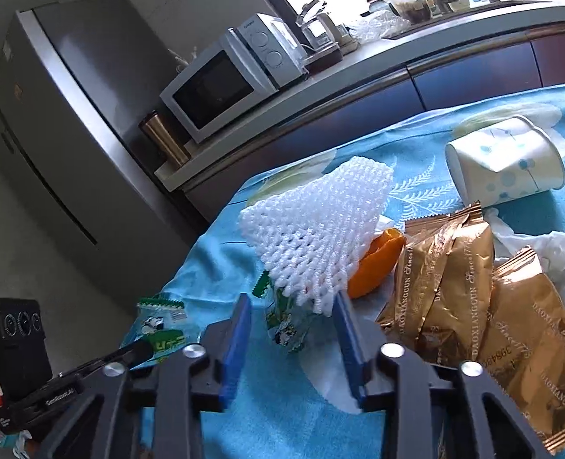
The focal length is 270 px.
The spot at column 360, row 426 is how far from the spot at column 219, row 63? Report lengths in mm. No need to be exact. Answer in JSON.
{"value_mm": 857}
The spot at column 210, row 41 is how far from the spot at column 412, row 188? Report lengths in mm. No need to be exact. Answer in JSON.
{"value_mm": 1150}
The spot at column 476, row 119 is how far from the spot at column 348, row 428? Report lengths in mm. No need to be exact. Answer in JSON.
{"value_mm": 304}
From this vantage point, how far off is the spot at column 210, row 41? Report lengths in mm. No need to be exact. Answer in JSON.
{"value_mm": 953}
